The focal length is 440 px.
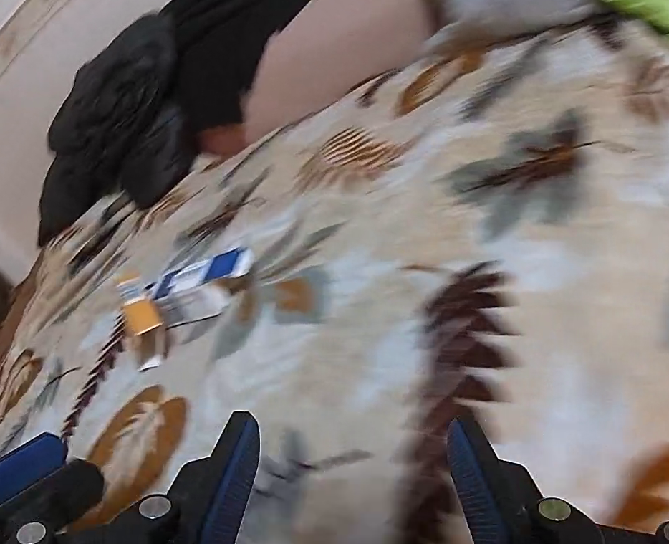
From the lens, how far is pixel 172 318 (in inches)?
15.77

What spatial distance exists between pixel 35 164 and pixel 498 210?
47.30 inches

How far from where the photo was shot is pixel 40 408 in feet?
1.377

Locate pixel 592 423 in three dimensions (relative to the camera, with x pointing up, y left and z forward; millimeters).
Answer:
(-66, -116, 165)

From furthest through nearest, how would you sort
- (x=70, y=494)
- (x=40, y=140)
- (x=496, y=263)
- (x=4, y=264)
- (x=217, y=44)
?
(x=4, y=264) → (x=40, y=140) → (x=217, y=44) → (x=496, y=263) → (x=70, y=494)

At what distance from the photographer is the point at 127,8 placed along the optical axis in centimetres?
80.0

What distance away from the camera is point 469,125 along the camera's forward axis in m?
0.381

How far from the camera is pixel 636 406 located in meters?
0.158

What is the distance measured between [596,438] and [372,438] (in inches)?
4.48

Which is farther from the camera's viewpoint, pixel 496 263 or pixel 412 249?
pixel 412 249

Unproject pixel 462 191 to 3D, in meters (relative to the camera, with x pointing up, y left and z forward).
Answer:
(0.064, -0.099, 0.330)

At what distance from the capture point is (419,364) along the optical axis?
23.7 centimetres

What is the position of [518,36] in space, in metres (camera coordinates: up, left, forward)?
(0.326, -0.245, 0.500)

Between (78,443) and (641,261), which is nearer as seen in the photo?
(641,261)

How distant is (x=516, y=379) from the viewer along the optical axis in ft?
0.657

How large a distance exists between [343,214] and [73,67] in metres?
0.924

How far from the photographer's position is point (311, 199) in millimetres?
435

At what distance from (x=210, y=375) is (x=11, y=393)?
0.438 metres

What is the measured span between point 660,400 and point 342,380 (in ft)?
0.582

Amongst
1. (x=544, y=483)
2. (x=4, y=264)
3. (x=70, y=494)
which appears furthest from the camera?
(x=4, y=264)

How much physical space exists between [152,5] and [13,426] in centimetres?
88.7

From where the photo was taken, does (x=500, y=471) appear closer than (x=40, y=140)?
Yes

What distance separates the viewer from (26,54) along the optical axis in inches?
31.84
